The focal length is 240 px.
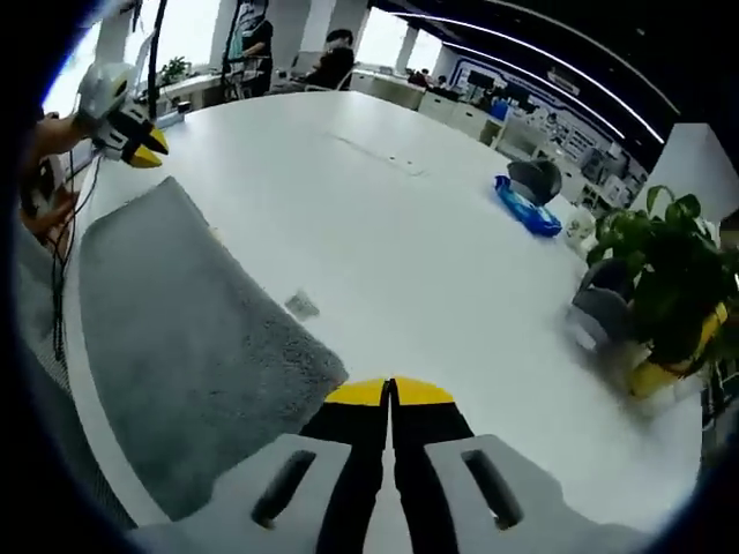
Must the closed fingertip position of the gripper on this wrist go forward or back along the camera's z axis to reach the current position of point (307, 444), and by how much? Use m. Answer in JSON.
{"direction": "back", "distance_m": 0.076}

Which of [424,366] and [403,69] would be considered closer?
[424,366]

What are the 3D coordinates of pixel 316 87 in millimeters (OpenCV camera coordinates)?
(-584, -1631, 1676)

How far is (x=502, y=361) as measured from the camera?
0.640ft

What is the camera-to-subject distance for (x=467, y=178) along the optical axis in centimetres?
46.9

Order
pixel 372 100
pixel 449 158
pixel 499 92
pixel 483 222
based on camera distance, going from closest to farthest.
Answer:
1. pixel 483 222
2. pixel 449 158
3. pixel 372 100
4. pixel 499 92

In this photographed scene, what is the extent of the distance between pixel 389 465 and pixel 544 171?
597 millimetres

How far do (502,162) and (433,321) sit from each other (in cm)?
73.4

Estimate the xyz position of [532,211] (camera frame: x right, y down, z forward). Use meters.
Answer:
(0.282, -0.107, 0.385)

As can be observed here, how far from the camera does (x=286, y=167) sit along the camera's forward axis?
1.061 feet

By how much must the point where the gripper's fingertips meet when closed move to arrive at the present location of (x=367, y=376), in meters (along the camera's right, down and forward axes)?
(-0.022, 0.022, 0.035)

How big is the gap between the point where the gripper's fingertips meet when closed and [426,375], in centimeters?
5.8

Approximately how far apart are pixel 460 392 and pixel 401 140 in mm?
549

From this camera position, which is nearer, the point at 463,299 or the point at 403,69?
the point at 463,299

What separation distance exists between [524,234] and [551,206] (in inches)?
12.80

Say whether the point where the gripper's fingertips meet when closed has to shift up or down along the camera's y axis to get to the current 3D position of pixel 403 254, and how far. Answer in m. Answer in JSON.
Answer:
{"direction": "up", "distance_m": 0.071}

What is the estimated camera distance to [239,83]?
1390mm

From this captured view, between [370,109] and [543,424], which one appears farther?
[370,109]

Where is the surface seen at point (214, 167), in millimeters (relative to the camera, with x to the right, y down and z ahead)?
(-262, -158, 289)

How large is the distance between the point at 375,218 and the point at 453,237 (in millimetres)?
102

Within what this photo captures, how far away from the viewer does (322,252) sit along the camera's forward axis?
23.1 centimetres

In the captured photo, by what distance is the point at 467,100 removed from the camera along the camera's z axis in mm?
2705

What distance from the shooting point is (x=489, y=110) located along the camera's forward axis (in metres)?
2.640

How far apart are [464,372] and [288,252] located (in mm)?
192

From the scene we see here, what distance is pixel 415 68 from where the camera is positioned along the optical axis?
4568 mm

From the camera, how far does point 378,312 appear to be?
202 millimetres

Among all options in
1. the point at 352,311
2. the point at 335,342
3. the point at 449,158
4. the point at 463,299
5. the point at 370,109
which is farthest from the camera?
the point at 370,109
